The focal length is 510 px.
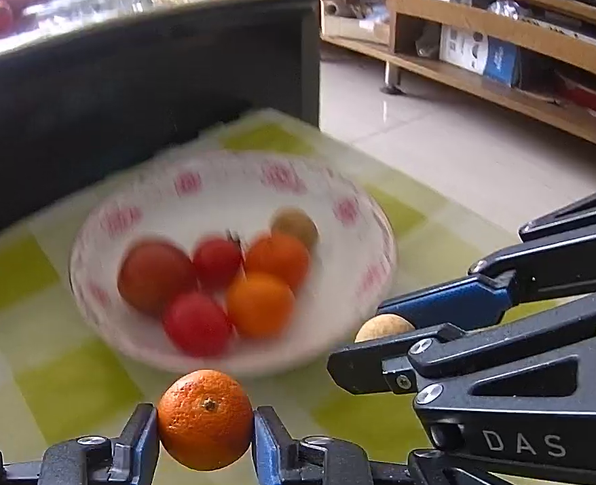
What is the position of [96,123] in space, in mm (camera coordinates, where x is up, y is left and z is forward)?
(93, 149, 356)

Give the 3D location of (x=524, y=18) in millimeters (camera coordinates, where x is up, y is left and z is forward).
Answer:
(530, -548, 1029)

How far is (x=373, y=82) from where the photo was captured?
1.52 m

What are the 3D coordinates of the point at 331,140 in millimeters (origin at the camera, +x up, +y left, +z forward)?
(87, -30, 430)

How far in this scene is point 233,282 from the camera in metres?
0.28

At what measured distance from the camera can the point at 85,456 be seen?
0.303ft

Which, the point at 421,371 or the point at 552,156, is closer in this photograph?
the point at 421,371

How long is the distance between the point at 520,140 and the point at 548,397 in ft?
4.28

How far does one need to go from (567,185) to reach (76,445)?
3.948ft

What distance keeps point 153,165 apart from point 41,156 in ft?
0.31

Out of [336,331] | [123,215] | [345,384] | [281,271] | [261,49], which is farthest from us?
[261,49]

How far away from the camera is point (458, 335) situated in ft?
0.46

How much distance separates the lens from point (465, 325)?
0.17 metres

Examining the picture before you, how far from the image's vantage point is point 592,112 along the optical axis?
1135 millimetres

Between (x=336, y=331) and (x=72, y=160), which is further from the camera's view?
(x=72, y=160)

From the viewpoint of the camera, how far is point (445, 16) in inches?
46.15

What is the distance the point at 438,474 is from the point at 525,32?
3.923 ft

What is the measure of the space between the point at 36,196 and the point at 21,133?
0.05 meters

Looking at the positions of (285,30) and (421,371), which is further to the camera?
(285,30)

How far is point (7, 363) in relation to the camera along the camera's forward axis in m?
0.25

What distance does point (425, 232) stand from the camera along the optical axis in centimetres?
34.3

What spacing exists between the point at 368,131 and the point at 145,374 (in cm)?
106.8

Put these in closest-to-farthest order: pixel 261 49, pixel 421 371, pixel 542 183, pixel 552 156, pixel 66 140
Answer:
pixel 421 371, pixel 66 140, pixel 261 49, pixel 542 183, pixel 552 156
